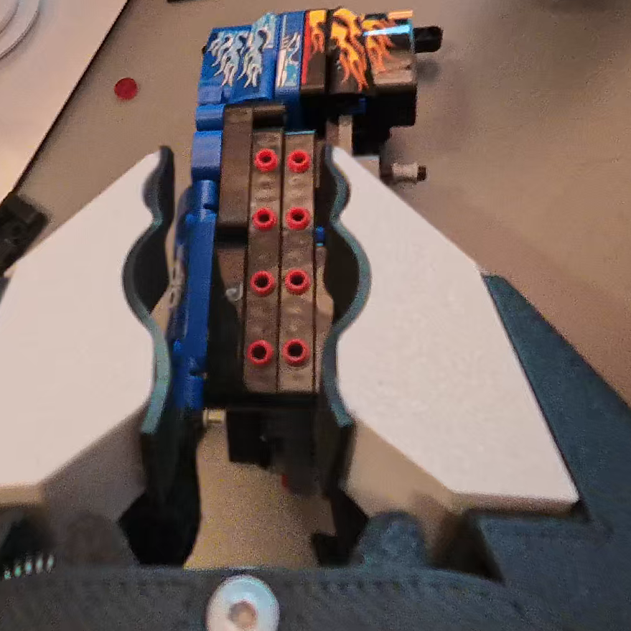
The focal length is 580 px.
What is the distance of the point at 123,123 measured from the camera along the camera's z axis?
250 mm

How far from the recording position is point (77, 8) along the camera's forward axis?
0.267m

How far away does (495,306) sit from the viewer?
9.2 centimetres

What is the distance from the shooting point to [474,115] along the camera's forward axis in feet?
0.774

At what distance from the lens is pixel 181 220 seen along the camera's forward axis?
0.139 meters

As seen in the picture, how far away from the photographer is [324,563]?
200 millimetres

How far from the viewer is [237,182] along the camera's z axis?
0.137 metres

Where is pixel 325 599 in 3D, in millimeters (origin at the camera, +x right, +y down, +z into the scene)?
(0, 24, 56)

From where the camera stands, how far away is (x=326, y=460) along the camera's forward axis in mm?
83

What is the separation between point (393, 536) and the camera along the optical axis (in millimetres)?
64
